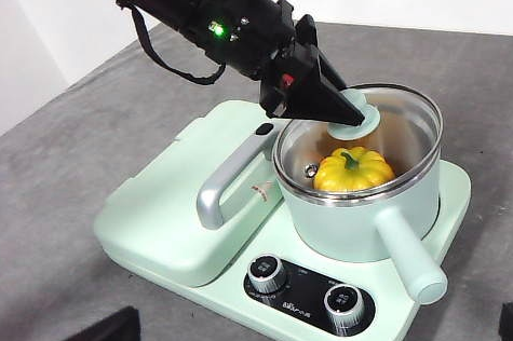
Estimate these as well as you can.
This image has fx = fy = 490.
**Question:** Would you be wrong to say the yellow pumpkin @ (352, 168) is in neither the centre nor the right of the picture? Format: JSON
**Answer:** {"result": "yes"}

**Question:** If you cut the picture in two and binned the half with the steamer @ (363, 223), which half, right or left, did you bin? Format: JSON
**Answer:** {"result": "right"}

